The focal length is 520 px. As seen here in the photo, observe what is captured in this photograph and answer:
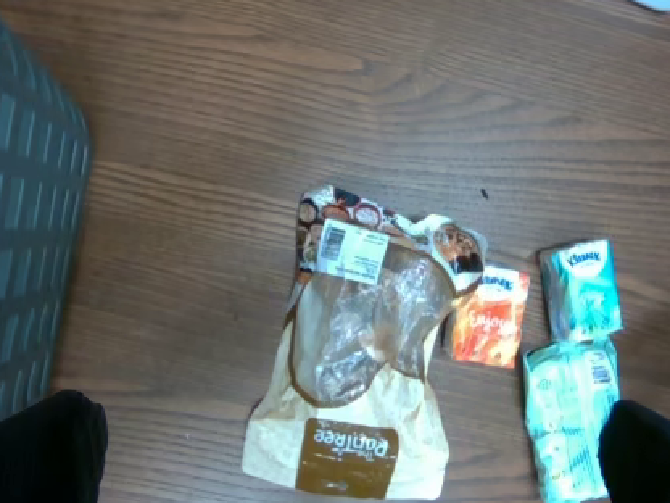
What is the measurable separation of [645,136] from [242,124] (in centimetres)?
33.0

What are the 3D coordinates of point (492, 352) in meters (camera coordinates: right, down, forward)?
(0.117, 0.075, 0.388)

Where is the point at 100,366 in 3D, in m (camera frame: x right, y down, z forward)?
(-0.175, 0.086, 0.397)

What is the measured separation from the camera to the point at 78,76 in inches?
15.43

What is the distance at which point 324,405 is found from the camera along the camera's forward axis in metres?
0.378

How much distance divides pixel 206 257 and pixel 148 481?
0.174 metres

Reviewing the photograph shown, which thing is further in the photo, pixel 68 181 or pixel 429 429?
pixel 429 429

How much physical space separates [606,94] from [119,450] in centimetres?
47.6

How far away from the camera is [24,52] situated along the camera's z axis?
0.856 feet

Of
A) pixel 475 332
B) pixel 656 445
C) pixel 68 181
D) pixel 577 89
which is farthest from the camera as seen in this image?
pixel 577 89

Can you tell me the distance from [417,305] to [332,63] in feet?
0.647

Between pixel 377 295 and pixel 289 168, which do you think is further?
pixel 289 168

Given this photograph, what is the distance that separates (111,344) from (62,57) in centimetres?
21.8

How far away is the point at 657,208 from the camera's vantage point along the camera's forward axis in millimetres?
425

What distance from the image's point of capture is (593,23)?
419 mm

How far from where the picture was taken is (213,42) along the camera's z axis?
39.8 centimetres

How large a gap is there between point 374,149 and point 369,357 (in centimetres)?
15.9

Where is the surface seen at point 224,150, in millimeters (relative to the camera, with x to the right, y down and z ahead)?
(-84, -77, 400)

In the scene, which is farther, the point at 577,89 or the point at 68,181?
the point at 577,89

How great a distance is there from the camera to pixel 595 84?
42.0 cm

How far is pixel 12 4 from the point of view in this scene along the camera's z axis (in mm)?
388

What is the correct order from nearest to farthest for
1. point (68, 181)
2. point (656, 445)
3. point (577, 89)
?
point (656, 445)
point (68, 181)
point (577, 89)

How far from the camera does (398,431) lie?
1.248ft
